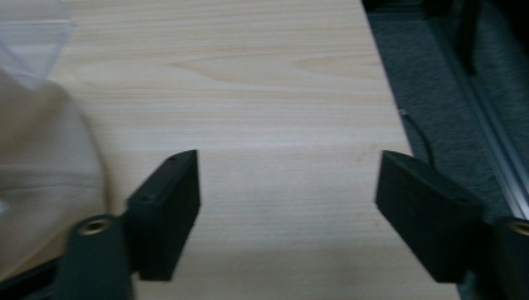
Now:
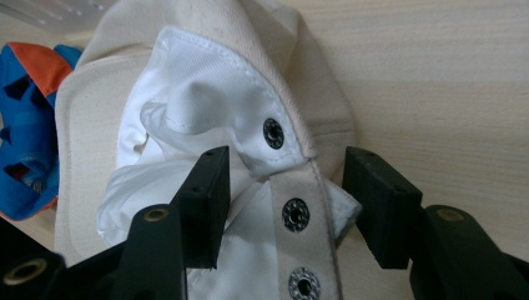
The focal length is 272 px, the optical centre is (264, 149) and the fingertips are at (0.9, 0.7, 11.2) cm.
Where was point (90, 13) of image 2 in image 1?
out of view
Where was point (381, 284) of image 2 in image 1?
out of view
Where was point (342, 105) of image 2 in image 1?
[93, 165]
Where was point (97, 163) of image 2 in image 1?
out of view
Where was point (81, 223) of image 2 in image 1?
out of view
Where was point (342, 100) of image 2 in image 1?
[96, 161]
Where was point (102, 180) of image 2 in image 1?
out of view
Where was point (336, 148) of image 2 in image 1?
[65, 200]
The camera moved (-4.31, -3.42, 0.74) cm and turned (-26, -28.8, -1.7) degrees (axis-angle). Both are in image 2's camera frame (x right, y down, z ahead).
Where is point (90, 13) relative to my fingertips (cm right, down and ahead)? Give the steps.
Same point in image 1: out of view, so can't triangulate
Estimated depth ~ 25.0 cm
Right of the camera ~ -16.1 cm
Down from the camera ~ -12.7 cm
From the fingertips = (right, down, depth) - fingertips = (-16.1, -12.7, 25.0) - (0.9, 0.7, 11.2) = (-17.0, -13.4, 13.8) cm
Between the fingers? no
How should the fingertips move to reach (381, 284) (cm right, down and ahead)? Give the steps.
Same point in image 1: out of view, so can't triangulate
Estimated depth ~ 13.3 cm
Right of the camera = (x - centre x) * depth / focal length = (381 - 264) * 13.3 / 272 = 5.7 cm
Down from the camera = (y - centre y) * depth / focal length = (284 - 149) * 13.3 / 272 = 6.6 cm
From the fingertips = (right, down, depth) - fingertips = (5.7, 6.6, 13.3) - (0.9, 0.7, 11.2) = (4.8, 5.9, 2.1) cm
Between the fingers? no
